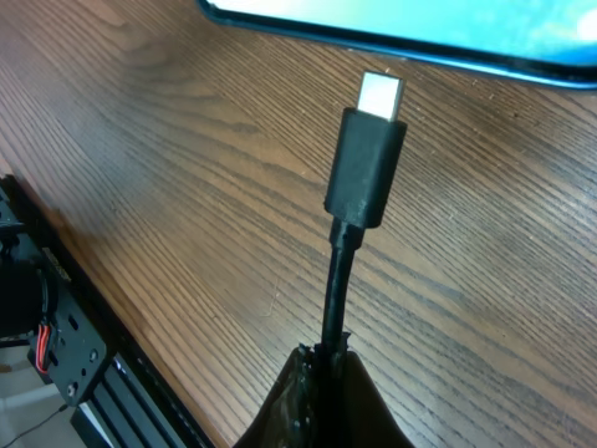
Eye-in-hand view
<question>I want to know how far the spot at <554, 232> is from the camera.
Options: 20 centimeters | 7 centimeters | 4 centimeters | 12 centimeters</question>
<answer>20 centimeters</answer>
<question>the spot at <200, 396> or the spot at <92, 289> nearer to camera
Options: the spot at <200, 396> | the spot at <92, 289></question>
<answer>the spot at <200, 396></answer>
<question>Could you figure out which of the spot at <163, 337> and the spot at <260, 376> is farther away?
Options: the spot at <163, 337> | the spot at <260, 376></question>
<answer>the spot at <163, 337></answer>
